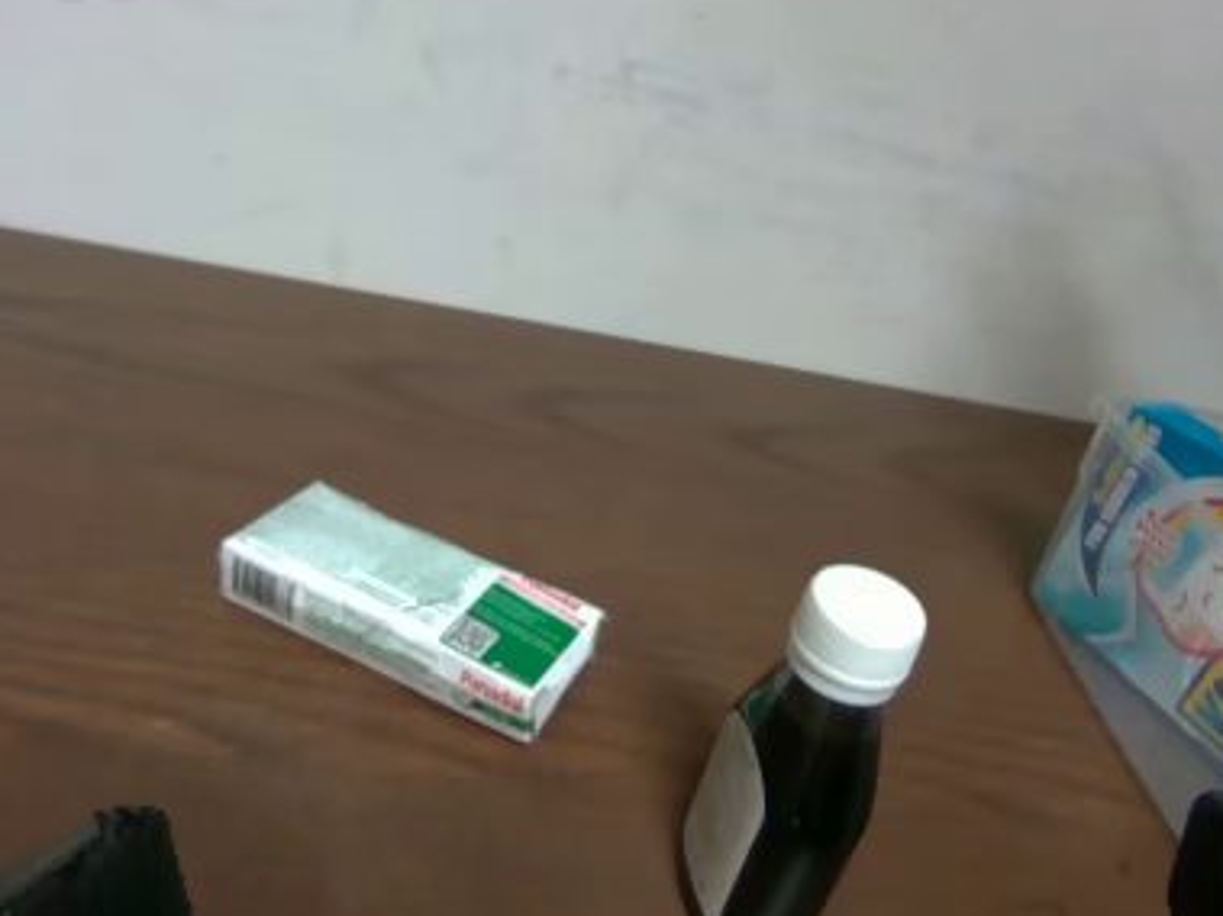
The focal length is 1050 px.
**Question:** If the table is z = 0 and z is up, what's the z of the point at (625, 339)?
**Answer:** 0.0 cm.

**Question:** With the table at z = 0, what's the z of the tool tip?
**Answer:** 17.5 cm.

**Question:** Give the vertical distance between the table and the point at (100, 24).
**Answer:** 11.7 cm.

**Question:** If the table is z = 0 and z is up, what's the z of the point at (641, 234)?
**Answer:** 6.7 cm.

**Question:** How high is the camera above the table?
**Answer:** 25.1 cm.

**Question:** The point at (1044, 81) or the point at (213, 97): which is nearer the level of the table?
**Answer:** The point at (213, 97).

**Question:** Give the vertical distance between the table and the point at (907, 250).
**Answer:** 8.9 cm.

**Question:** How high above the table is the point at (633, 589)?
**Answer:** 0.0 cm.

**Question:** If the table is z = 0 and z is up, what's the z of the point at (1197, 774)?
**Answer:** 2.7 cm.

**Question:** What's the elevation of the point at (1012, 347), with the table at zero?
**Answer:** 4.3 cm.

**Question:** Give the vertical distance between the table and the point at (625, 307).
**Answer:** 2.2 cm.

